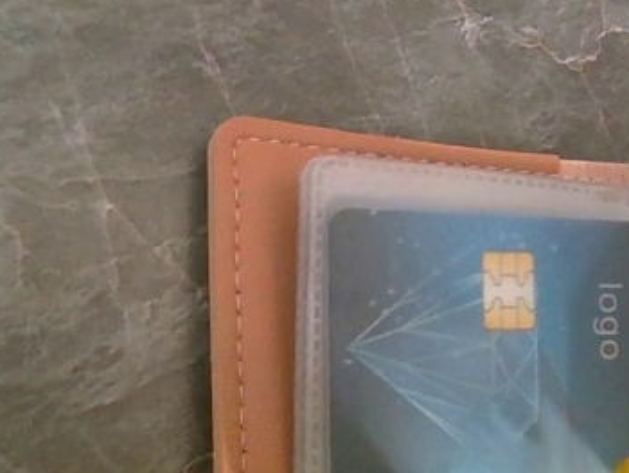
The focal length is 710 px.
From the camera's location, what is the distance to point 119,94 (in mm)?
100

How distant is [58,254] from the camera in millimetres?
92

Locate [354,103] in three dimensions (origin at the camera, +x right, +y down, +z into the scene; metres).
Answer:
(0.007, -0.021, 0.116)

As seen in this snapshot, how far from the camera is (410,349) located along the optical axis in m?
0.096

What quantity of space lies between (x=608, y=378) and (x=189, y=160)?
2.73 inches

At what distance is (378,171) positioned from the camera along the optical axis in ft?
0.333

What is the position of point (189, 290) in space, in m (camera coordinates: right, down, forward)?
(-0.017, 0.008, 0.098)

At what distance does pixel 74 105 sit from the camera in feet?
0.319

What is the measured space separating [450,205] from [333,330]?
0.025m

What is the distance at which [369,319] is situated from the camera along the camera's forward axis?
0.095 meters

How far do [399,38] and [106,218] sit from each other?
2.32 inches

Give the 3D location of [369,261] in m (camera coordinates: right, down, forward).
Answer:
(0.008, 0.004, 0.097)

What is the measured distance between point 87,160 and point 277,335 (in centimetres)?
3.4

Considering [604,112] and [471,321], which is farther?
[604,112]

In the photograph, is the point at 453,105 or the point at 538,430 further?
the point at 453,105

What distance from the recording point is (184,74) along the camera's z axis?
0.105 metres

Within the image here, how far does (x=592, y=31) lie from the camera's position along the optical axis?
14.5 cm

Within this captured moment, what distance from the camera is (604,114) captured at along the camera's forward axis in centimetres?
14.2

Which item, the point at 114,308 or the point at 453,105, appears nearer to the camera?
the point at 114,308

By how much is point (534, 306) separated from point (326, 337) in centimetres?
3.1

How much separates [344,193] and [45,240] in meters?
0.039
